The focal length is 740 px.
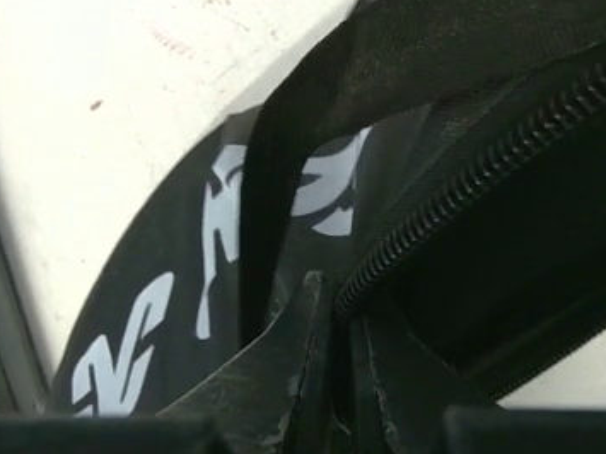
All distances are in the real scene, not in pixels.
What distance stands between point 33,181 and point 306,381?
46.7cm

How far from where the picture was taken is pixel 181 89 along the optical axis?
16.15 inches

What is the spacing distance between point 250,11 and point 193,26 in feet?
0.13

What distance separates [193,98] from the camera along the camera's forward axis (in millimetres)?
408

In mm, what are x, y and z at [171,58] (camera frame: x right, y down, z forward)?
(-71, -92, 406)

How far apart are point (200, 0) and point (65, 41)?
0.11 meters

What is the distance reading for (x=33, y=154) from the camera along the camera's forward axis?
1.671 feet

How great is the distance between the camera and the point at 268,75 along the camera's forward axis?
0.37m

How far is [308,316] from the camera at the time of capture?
4.62 inches

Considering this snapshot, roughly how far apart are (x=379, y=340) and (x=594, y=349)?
26.0 cm

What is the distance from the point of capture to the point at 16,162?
52.3cm

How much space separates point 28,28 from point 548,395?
1.210 ft

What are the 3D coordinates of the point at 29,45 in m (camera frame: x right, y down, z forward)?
(-0.168, -0.113, 0.466)

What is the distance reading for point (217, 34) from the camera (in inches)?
15.00

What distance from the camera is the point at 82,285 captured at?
21.16 inches

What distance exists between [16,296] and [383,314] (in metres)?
0.52

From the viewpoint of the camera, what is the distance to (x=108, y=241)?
50.0 cm

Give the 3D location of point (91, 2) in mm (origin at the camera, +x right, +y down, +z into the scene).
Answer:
(-119, -127, 423)
